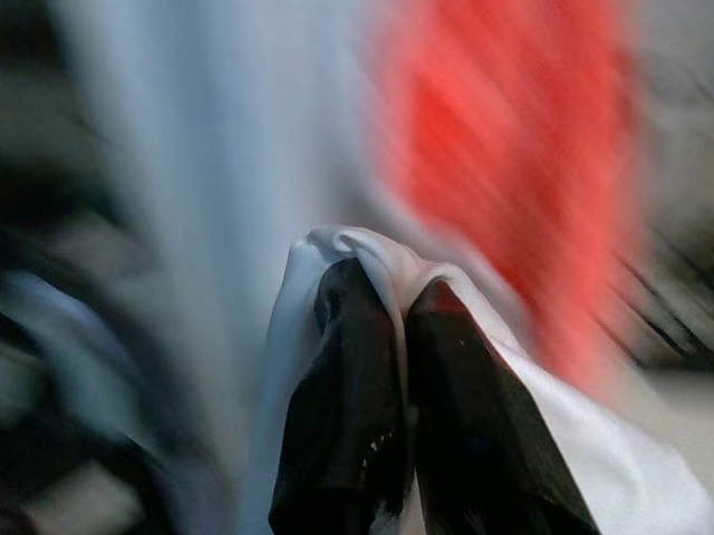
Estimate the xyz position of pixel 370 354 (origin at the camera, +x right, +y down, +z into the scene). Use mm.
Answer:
(2, 13, 65)

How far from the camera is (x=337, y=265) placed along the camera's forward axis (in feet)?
0.289

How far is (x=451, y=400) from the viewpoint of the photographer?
0.060 meters

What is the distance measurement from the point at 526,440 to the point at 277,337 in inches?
2.29

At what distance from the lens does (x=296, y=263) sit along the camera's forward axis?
10.4 cm

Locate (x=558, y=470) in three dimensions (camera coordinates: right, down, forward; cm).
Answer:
(2.6, 2.7, 5.7)

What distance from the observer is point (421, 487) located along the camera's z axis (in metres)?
0.070

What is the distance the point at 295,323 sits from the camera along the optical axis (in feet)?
0.321

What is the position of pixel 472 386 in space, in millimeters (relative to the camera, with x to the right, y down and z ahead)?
(16, 17, 62)

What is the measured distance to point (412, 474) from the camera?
0.070 metres

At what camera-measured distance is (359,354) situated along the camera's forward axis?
64mm

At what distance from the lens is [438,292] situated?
0.268 feet

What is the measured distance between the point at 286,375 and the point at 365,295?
0.031 m

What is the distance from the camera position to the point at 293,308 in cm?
10.0
